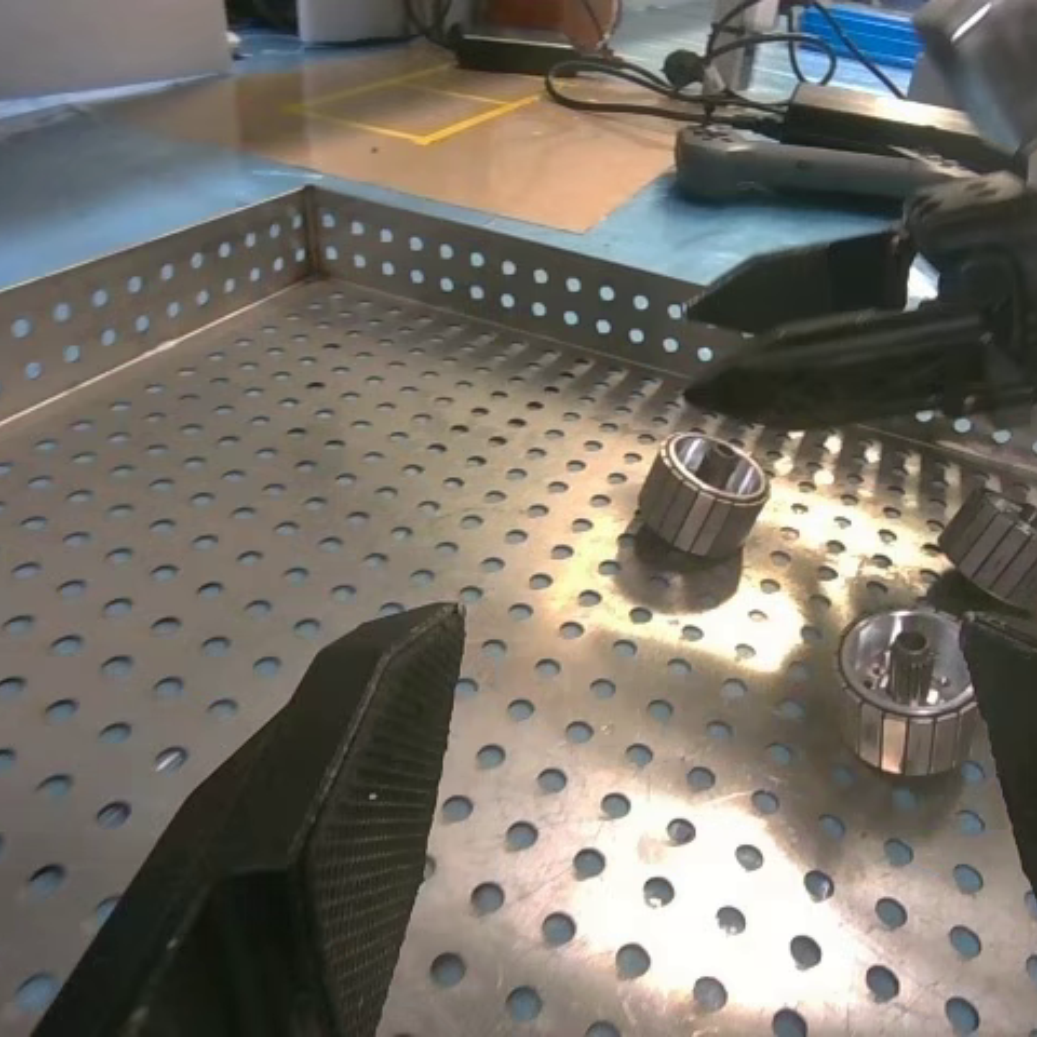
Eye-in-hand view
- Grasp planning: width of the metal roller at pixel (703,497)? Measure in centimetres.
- Roughly 3.3 cm.
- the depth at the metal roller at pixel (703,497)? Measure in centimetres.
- Maybe 24.3 cm.
